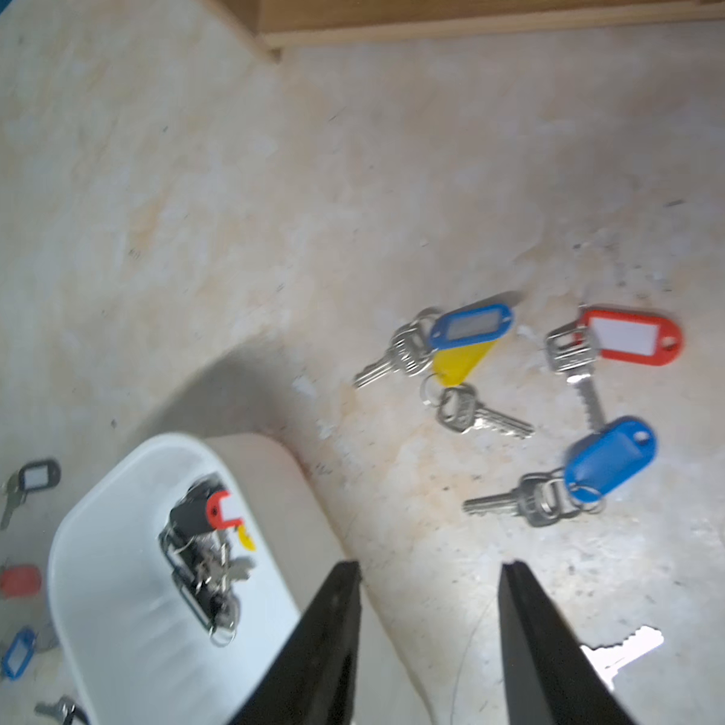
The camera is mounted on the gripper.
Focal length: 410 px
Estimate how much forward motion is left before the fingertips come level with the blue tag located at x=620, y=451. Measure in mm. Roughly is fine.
Roughly 97 millimetres.
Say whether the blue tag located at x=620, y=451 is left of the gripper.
nope
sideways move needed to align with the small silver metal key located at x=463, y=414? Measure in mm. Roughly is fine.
From here, 27 millimetres right.
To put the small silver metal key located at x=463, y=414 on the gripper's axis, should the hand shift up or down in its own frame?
Shift down.
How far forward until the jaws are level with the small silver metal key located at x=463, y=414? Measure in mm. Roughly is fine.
126 millimetres more.
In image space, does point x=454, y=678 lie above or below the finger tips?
Point x=454, y=678 appears below the finger tips in the camera image.
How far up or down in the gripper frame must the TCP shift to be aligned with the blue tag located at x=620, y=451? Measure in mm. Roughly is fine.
Move the gripper 40 millimetres down.
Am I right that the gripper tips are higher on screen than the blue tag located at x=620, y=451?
Nope.
